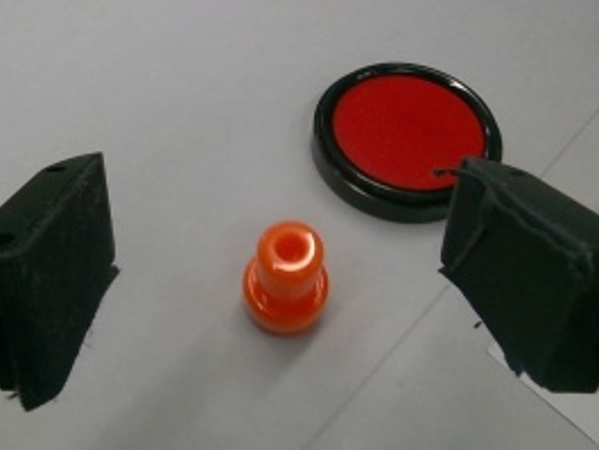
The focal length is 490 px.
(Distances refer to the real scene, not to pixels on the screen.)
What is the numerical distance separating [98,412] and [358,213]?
0.351 ft

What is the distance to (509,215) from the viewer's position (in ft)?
0.299

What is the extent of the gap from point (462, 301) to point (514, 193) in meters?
0.079

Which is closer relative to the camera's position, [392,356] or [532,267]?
[532,267]

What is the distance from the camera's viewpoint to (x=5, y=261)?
0.067 meters

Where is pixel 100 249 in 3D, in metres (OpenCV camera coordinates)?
(-0.042, 0.005, 0.100)

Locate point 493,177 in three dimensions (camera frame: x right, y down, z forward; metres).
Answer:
(0.037, -0.009, 0.098)

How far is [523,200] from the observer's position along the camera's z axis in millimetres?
91

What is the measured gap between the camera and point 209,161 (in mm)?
184

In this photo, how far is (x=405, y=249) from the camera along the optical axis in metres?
0.173

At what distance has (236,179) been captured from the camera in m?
0.181

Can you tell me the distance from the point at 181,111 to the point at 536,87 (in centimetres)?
15.1

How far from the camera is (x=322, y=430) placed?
0.139 m

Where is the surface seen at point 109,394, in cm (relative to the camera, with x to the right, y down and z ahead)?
(-5.5, 4.9, 13.6)

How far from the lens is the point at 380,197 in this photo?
0.556ft

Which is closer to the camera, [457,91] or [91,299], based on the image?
[91,299]

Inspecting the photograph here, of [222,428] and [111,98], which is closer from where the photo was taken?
[222,428]

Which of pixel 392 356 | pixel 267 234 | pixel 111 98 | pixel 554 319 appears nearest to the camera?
pixel 554 319

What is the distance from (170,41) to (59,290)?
166 mm

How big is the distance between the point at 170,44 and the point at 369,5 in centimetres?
9.8

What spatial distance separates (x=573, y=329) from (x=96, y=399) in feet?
0.394

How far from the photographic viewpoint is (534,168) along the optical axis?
7.79 inches

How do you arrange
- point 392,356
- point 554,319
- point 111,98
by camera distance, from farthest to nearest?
point 111,98
point 392,356
point 554,319
